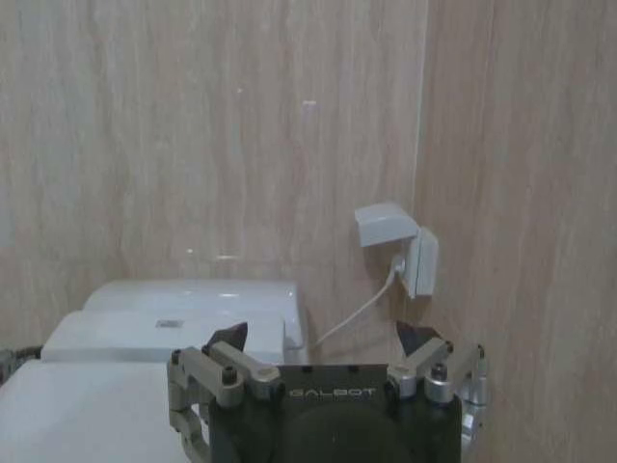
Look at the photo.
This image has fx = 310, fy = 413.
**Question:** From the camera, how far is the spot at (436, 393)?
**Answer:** 12.8 cm

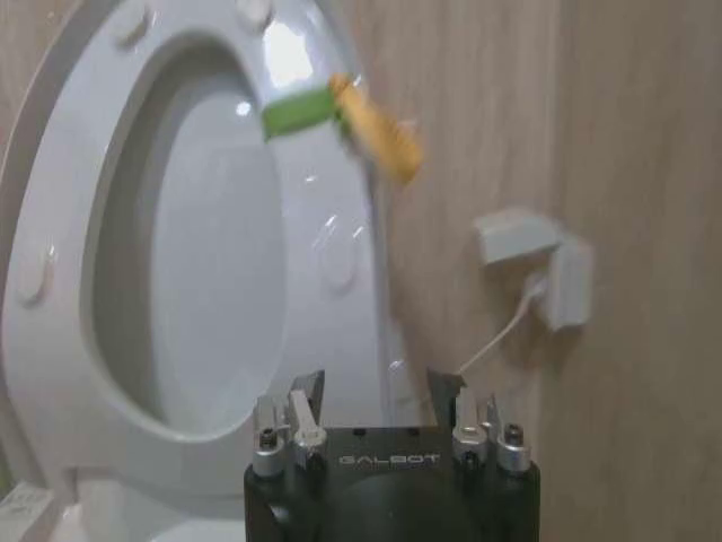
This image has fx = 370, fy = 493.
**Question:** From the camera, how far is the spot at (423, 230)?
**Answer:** 67.7 cm

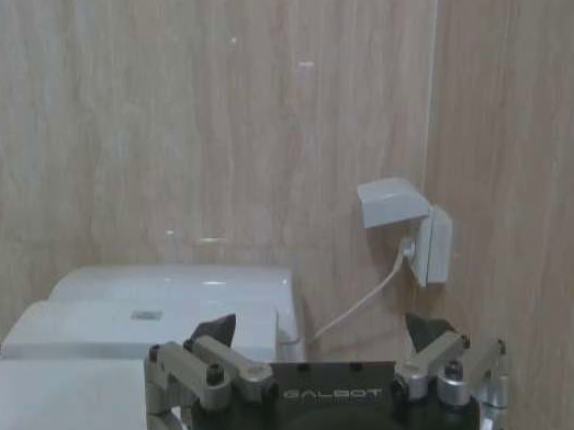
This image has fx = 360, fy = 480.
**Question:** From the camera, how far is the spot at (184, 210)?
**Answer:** 76.2 cm

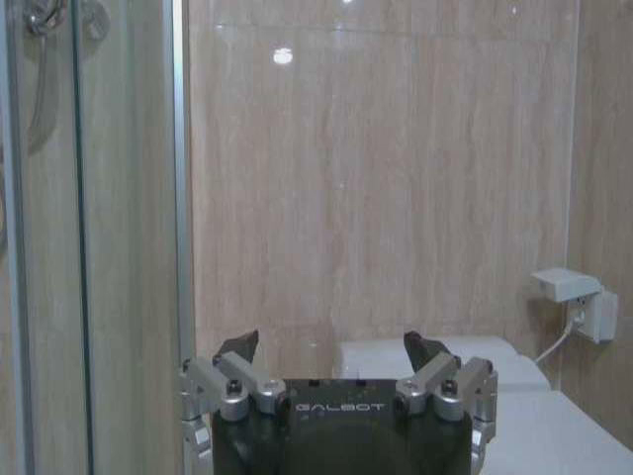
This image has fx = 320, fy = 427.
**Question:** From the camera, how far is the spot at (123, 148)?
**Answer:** 79.5 cm

